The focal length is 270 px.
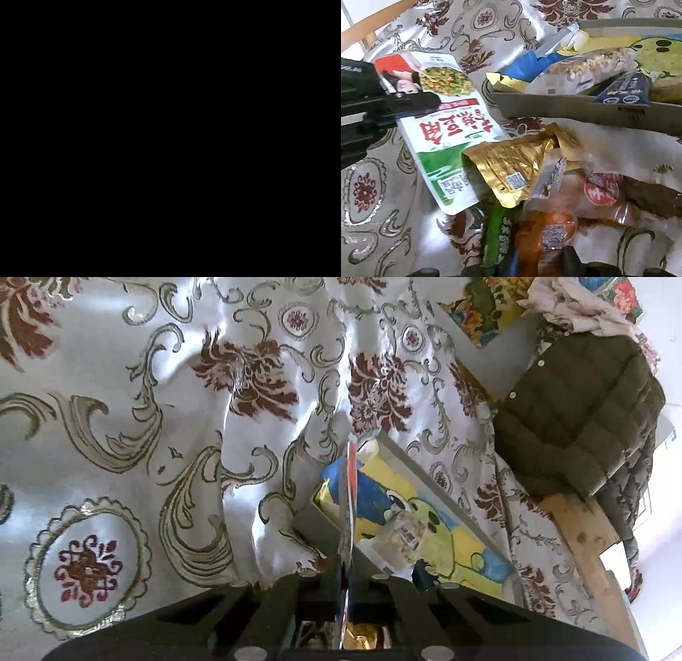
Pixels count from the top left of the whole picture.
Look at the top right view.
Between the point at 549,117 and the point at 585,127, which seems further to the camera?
the point at 549,117

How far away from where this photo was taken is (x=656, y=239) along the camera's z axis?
0.451 ft

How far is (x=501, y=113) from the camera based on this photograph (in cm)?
31.8

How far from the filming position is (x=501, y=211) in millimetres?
181

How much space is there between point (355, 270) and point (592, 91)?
25.8 centimetres

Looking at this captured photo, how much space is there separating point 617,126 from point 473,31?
0.41 meters

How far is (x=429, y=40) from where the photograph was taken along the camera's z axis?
0.58 metres

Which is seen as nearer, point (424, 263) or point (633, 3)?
point (424, 263)

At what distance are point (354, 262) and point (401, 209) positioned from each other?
2.67 inches

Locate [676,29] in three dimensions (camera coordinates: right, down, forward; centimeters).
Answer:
(24.4, -18.2, 33.5)

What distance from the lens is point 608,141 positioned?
21.5 cm

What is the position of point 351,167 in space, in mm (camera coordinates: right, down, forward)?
(-182, 24, 264)

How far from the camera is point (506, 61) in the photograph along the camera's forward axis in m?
0.42

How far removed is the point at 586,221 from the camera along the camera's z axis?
0.17m

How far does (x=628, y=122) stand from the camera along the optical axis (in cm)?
21.3

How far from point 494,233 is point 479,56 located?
0.36 meters

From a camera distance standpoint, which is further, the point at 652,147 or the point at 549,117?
the point at 549,117
